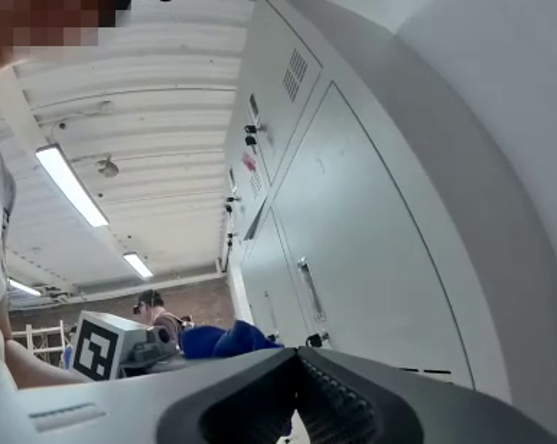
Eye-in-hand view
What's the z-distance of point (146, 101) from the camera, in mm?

1488 mm.

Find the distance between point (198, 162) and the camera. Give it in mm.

2266 mm.

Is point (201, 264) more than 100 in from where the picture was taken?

Yes.

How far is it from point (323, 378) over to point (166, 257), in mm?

4647 mm.

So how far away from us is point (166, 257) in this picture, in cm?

408.6 cm.

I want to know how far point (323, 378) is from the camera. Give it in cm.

7.2 cm.

